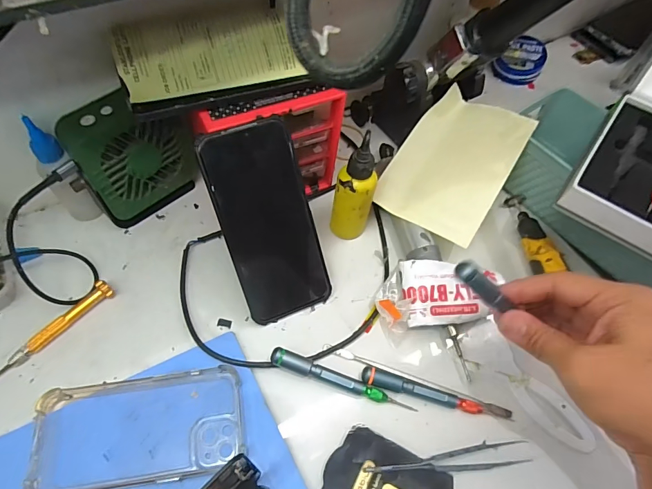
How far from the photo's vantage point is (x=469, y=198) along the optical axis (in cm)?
39.7

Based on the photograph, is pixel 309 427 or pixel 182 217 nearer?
pixel 309 427

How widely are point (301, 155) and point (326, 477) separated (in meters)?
0.293

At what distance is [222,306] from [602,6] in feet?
2.377

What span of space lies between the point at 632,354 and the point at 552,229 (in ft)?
0.758

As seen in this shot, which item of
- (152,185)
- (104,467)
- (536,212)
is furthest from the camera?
(536,212)

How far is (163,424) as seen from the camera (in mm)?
291

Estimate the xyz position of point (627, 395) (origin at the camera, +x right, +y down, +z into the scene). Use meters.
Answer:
(0.167, 0.085, 0.230)

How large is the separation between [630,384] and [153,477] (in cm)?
30.6

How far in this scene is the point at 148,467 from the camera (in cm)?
27.3

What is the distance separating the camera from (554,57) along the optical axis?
63.0 cm

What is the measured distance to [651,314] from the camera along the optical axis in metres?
0.246

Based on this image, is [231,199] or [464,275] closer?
[464,275]

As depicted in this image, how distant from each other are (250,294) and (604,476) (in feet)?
1.018

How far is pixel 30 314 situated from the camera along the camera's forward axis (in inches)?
13.57

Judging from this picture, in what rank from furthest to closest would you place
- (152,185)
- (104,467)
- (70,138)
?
(152,185) → (70,138) → (104,467)

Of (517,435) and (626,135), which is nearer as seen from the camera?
(517,435)

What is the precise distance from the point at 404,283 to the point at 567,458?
18.5 cm

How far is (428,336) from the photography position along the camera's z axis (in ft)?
1.198

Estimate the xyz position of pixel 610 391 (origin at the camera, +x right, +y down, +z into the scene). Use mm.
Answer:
(160, 84, 234)

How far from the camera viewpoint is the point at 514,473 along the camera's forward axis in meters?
0.310

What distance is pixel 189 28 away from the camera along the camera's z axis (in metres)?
0.327

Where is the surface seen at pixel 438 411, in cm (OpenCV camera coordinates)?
(9.1, 13.8, 33.0)
